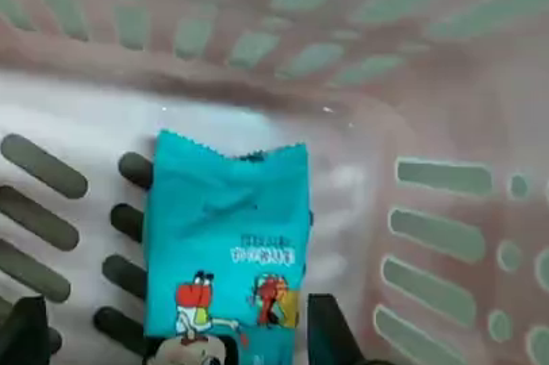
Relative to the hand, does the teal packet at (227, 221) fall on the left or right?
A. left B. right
B

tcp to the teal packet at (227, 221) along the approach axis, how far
0.5 centimetres

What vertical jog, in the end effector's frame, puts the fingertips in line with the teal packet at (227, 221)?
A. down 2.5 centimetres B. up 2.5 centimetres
B

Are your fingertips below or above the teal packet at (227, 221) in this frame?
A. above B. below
B

